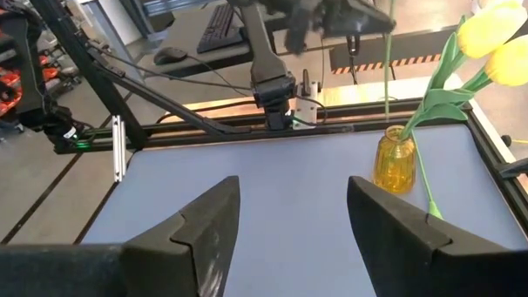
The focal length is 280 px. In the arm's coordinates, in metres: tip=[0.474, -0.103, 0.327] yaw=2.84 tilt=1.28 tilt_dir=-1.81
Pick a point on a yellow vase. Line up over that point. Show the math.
Yellow vase: pixel (396, 158)
Where the gripper would land: below the picture
Gap right in the picture ~ 0.137 m
Gap up in the picture ~ 0.247 m
Picture right, in the arm's axes = (cos(yaw), sin(yaw)) = (cos(2.84), sin(2.84)) = (-0.955, 0.297)
Picture up, in the arm's axes = (-sin(yaw), cos(yaw)) = (-0.297, -0.955)
Move = gap right * picture right + gap up * picture up = 0.137 * (-0.955, 0.297) + 0.247 * (-0.297, -0.955) = (-0.204, -0.195) m
New position = tip + move = (0.474, -0.103) + (-0.204, -0.195) = (0.270, -0.298) m
Length of the move = sqrt((-0.204)**2 + (-0.195)**2) = 0.282 m
Lined up before moving (within 0.02 m)? 0.282 >= 0.02, so no
